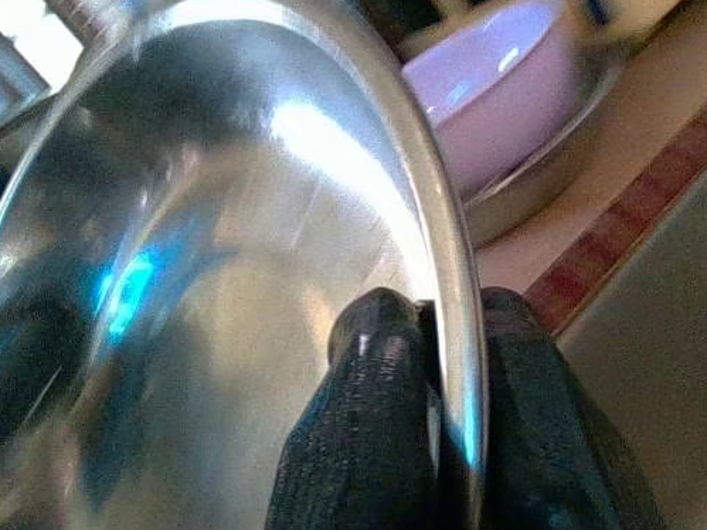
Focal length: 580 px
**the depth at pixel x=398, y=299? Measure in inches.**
3.2 inches

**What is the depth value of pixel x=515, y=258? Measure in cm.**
23.5 centimetres

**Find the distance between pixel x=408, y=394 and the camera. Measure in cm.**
6.3 centimetres

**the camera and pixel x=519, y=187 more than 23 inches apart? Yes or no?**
no

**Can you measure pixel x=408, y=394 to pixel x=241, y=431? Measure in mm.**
81 millimetres

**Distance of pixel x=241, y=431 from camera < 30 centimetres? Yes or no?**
yes

